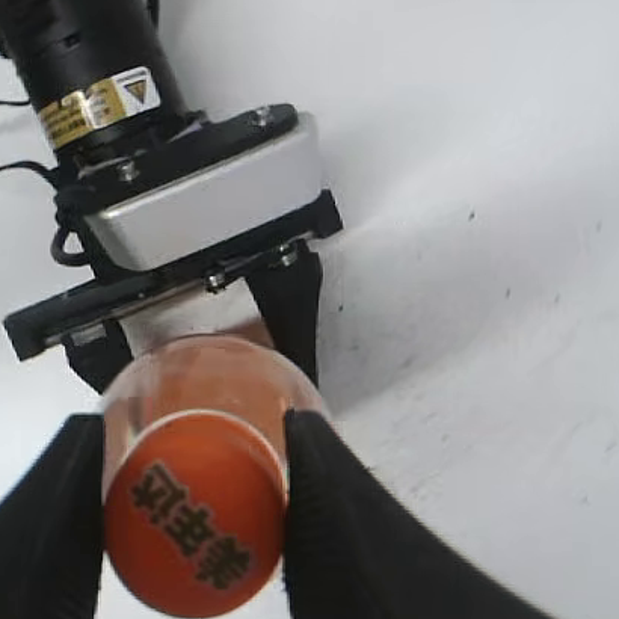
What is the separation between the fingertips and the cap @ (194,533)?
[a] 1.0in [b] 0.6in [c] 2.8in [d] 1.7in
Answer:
b
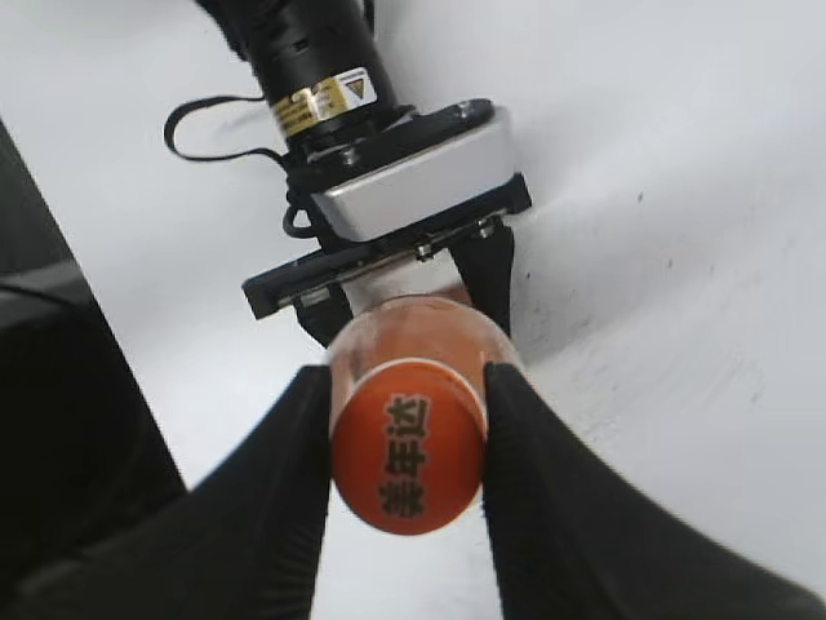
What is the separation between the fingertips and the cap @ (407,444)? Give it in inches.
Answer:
0.5in
